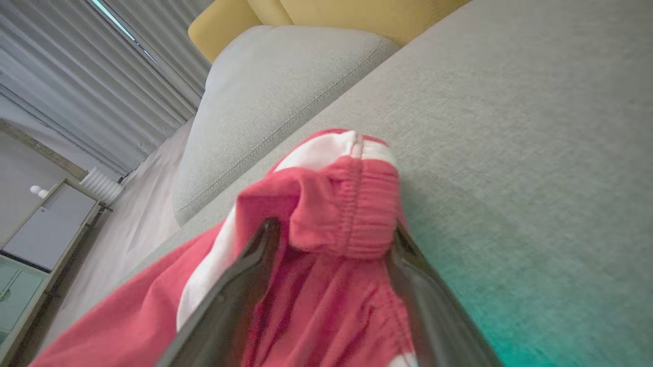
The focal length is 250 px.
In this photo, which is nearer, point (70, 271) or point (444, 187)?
point (444, 187)

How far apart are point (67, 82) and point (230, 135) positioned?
3612mm

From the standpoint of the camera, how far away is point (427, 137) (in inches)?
6.43

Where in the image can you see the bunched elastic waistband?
(352, 209)

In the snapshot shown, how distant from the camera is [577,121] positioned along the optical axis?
0.386ft

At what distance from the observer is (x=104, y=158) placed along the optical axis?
3120 mm

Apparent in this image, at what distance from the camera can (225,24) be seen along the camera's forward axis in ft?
6.909

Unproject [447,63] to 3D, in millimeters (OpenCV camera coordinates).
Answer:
(101, -119, 210)

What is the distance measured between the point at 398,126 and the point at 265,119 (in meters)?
0.332

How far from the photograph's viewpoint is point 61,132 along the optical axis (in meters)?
2.833

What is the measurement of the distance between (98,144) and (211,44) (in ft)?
6.880

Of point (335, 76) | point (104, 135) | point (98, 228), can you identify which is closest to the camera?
point (335, 76)

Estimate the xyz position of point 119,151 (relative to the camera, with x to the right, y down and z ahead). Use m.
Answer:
(-2.639, -0.675, 3.136)

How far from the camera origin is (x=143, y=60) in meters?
2.737

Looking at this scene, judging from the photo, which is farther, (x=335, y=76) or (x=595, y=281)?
(x=335, y=76)

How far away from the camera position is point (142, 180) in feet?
8.405

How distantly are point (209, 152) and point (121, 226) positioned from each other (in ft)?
6.696

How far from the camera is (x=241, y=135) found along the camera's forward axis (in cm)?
47.2
